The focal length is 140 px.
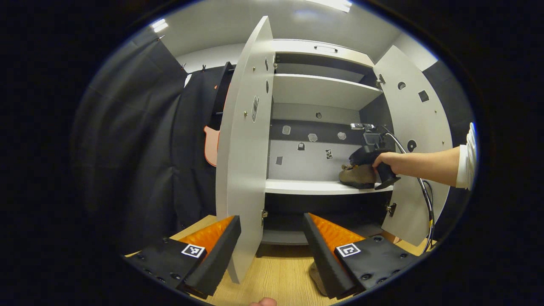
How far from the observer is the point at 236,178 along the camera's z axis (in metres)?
0.166

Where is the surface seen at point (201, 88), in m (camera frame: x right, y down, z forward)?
(-0.581, -0.631, 0.905)

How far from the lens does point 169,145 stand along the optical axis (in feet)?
2.687

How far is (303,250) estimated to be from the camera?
425mm

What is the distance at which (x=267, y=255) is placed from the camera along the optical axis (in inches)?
15.69

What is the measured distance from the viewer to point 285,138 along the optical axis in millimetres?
722

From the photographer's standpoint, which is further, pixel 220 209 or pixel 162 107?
pixel 162 107

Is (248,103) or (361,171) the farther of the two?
(361,171)

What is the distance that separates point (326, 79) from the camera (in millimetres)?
451

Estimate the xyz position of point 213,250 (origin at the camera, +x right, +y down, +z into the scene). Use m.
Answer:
(-0.043, 0.081, 0.072)

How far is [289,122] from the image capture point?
27.94 inches

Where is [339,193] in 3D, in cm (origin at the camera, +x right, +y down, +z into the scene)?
(21.9, 13.8, 38.2)

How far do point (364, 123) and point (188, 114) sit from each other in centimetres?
121.7

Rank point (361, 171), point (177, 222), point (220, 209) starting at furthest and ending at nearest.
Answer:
point (177, 222), point (361, 171), point (220, 209)

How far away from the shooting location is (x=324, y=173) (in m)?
0.696

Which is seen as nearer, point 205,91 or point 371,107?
point 371,107

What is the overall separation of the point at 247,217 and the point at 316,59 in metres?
0.775

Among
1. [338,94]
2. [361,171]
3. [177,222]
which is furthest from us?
[177,222]

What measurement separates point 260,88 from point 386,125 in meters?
0.530

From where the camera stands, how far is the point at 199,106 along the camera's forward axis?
89.6 cm

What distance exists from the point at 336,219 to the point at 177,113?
1.339m

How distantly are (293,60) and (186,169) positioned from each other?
107.8 cm

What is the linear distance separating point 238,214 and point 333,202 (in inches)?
24.70
